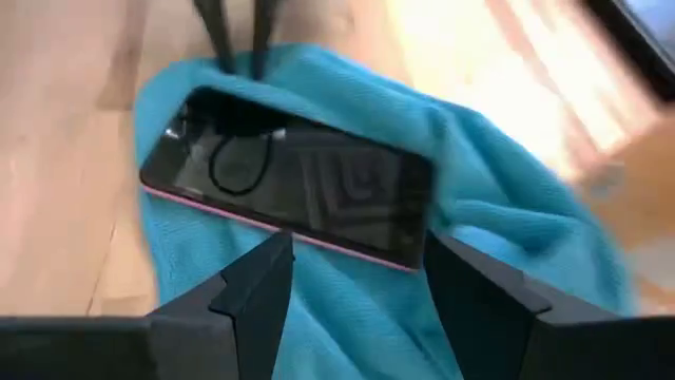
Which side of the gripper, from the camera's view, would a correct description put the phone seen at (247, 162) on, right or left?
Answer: Left.
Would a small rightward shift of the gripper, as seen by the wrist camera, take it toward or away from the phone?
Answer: Away from.
